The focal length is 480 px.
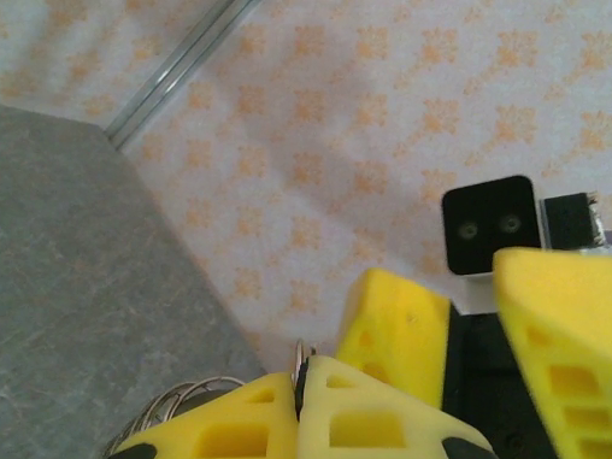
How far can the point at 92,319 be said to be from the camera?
1.622 feet

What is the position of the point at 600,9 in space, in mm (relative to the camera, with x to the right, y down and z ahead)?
(349, -261, 555)

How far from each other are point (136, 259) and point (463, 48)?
0.51 m

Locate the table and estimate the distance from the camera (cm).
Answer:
(11,234), 48.2 cm

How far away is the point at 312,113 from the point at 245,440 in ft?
2.12

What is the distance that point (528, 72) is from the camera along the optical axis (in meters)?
0.59

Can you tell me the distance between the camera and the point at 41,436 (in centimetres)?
37.7

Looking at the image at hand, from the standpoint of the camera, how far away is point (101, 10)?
23.16 inches

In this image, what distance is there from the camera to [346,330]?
0.457 ft

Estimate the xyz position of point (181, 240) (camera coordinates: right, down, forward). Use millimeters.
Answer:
(-205, 17, 776)

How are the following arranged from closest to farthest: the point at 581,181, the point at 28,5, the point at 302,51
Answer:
the point at 28,5 < the point at 581,181 < the point at 302,51

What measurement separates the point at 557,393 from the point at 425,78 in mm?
578

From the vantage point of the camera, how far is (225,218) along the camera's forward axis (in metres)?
0.75

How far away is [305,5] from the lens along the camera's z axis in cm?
68.4

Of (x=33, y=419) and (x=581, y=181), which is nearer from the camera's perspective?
(x=33, y=419)

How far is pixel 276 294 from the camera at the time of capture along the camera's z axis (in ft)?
2.36

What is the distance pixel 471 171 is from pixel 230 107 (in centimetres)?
37.2

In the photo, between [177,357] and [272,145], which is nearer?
[177,357]
